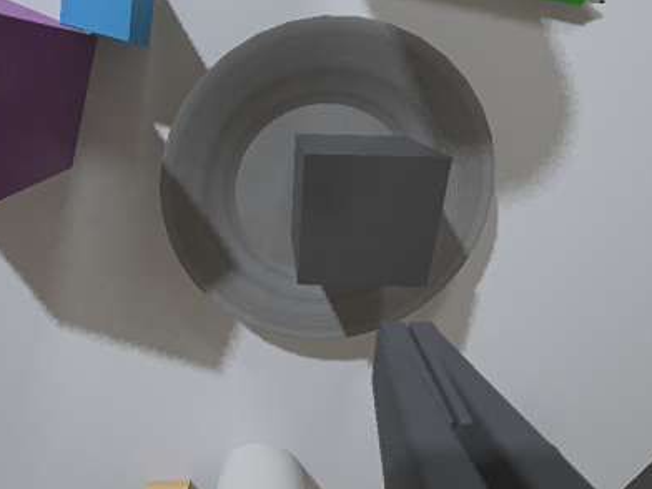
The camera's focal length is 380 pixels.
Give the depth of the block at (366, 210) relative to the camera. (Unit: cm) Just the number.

16.1

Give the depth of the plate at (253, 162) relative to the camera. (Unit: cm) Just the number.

20.5

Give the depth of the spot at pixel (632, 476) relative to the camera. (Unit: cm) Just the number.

35.7

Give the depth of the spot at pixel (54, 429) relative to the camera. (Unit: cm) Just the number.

26.6

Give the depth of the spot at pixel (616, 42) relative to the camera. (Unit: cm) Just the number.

21.3

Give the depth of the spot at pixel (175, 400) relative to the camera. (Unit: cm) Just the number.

26.9

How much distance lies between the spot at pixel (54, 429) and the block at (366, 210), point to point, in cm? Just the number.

28.9

